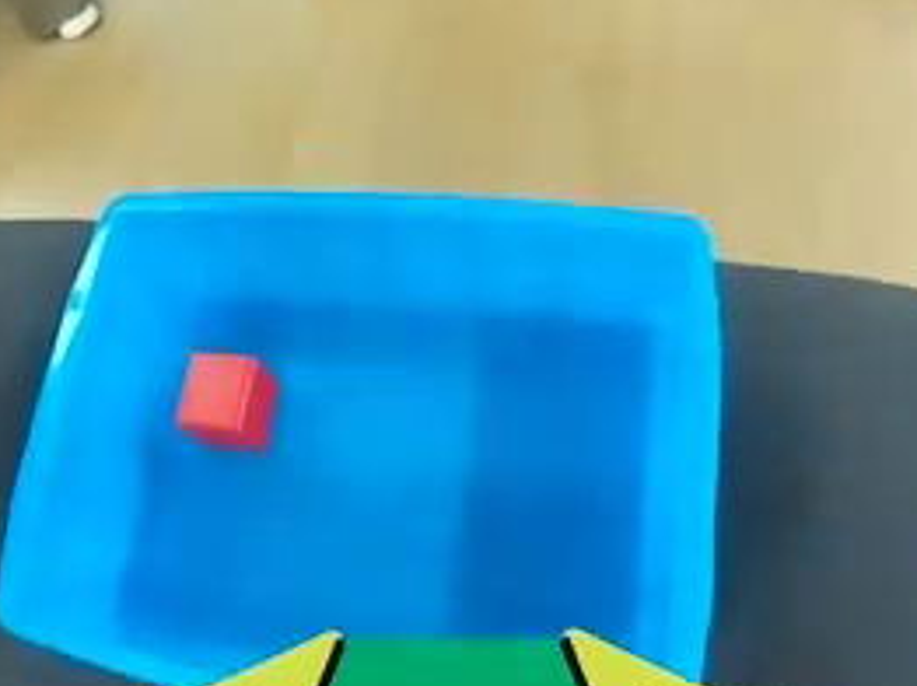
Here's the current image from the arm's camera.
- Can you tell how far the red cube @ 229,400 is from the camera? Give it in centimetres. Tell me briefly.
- In this image, the depth of the red cube @ 229,400 is roughly 26.8 cm.
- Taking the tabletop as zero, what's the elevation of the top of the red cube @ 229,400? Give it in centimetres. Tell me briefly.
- The top of the red cube @ 229,400 is 3.3 cm above the tabletop.
